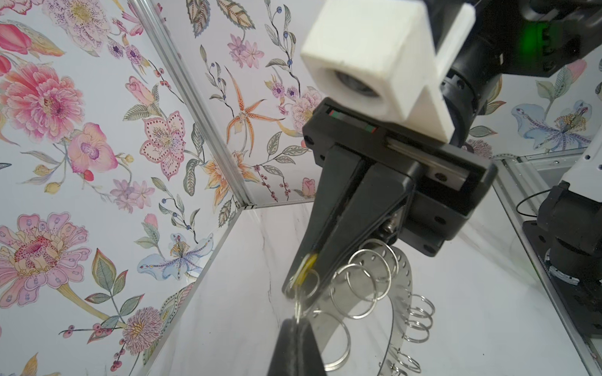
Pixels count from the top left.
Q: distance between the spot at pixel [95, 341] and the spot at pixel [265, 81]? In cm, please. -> approx. 66.2 cm
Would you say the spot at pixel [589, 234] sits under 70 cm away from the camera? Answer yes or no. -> yes
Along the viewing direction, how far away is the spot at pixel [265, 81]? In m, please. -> approx. 0.691 m
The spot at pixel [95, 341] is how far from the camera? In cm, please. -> approx. 49.2 cm
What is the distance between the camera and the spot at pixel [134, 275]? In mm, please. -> approx. 579 mm
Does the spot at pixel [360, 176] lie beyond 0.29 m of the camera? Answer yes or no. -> no
